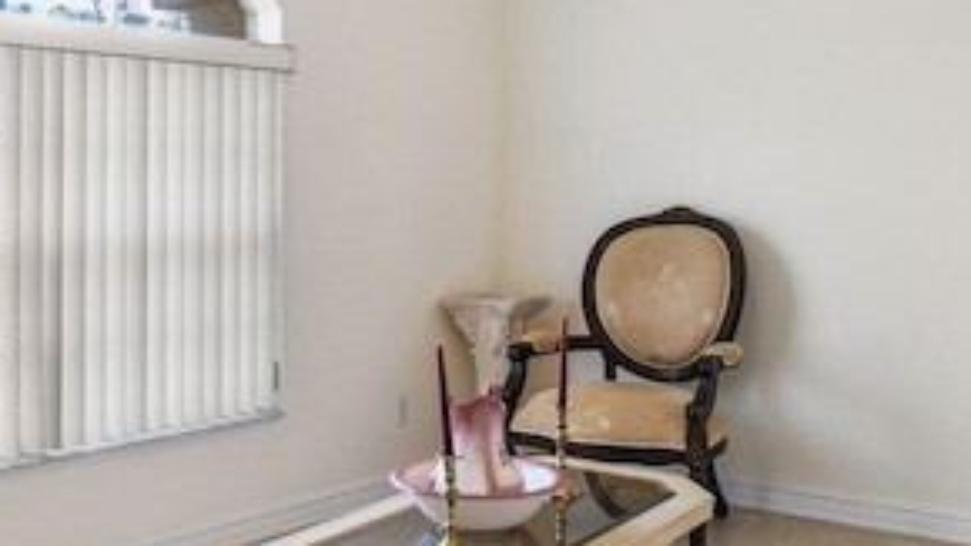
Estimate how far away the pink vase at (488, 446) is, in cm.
271.7
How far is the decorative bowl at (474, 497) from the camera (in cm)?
262.9
